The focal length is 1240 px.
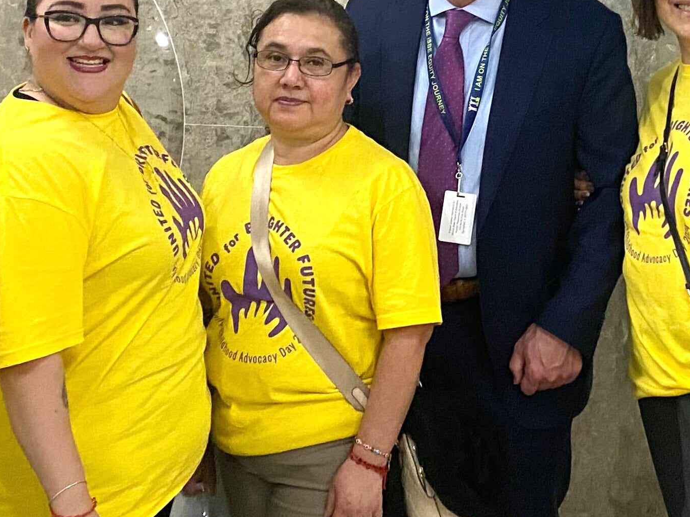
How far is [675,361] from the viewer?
6.68 feet

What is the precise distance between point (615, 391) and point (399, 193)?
1.36 meters

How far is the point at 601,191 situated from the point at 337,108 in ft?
1.74

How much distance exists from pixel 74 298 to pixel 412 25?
96 centimetres

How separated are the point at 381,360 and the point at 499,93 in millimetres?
552

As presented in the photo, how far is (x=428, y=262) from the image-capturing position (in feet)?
6.61

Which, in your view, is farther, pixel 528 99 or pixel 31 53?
pixel 528 99

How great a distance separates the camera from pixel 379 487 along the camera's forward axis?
6.64 ft

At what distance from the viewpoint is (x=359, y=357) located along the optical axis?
2.05m

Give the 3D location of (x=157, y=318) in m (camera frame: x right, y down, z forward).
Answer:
(-0.27, 0.09, 1.78)

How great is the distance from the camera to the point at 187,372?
1.84m

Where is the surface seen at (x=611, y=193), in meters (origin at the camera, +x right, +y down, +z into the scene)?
(0.47, -0.11, 2.22)

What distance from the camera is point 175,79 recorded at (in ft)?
10.6

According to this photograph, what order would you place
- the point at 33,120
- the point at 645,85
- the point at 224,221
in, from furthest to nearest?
1. the point at 645,85
2. the point at 224,221
3. the point at 33,120

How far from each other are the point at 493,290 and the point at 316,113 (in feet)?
1.65

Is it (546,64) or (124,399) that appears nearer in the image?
(124,399)

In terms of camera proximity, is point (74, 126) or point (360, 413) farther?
point (360, 413)

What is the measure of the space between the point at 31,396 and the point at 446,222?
0.88 metres

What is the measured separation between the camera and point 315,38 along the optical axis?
1956mm

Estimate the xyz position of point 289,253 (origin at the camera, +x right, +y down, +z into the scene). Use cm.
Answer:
(-9, -1, 198)

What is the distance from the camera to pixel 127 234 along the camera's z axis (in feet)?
5.62

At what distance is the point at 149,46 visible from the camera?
3225mm

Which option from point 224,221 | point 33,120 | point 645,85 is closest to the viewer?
point 33,120
